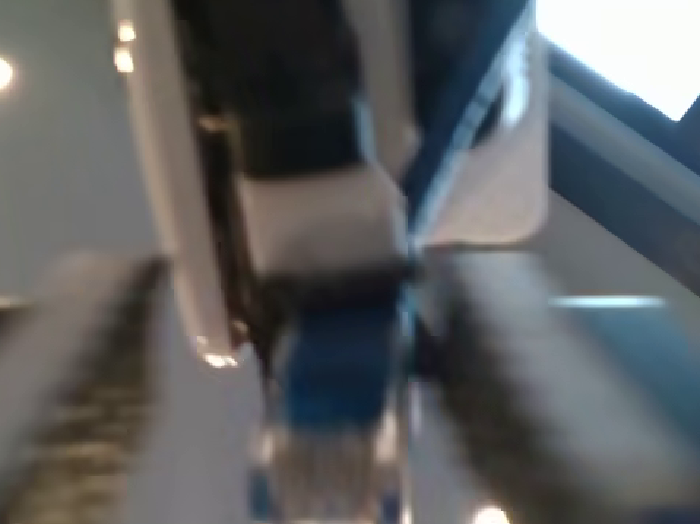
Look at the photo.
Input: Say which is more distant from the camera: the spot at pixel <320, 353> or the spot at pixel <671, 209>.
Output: the spot at pixel <671, 209>
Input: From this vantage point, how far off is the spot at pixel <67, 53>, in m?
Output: approximately 1.81 metres
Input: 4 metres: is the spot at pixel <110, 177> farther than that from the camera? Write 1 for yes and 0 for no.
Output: 0
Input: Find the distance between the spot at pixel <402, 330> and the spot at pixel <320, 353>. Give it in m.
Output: approximately 0.01 metres
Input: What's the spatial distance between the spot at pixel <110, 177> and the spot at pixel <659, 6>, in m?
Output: approximately 1.30 metres
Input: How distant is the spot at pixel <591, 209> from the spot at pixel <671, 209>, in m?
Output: approximately 0.17 metres
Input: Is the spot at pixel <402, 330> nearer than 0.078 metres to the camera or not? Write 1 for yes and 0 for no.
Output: 0
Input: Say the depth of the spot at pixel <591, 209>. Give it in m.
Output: approximately 1.97 metres
